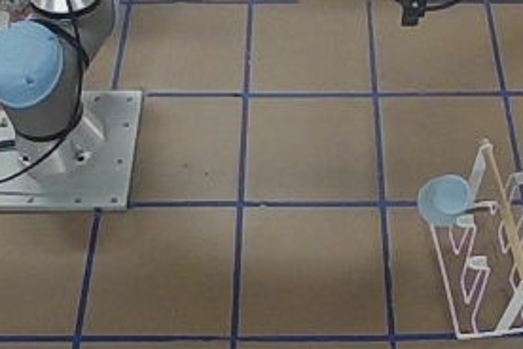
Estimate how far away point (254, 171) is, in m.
1.212
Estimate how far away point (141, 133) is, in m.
1.246
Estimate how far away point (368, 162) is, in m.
1.220
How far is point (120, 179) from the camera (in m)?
1.194
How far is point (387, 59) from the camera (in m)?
1.340
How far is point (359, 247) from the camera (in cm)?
113.9
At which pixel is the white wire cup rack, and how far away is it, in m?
(491, 277), 1.111 m
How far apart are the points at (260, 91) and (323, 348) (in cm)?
51.5
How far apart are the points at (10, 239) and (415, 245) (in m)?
0.665
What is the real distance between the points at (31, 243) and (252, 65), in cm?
52.2
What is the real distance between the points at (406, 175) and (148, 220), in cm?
44.4
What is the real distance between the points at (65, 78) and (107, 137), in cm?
16.3
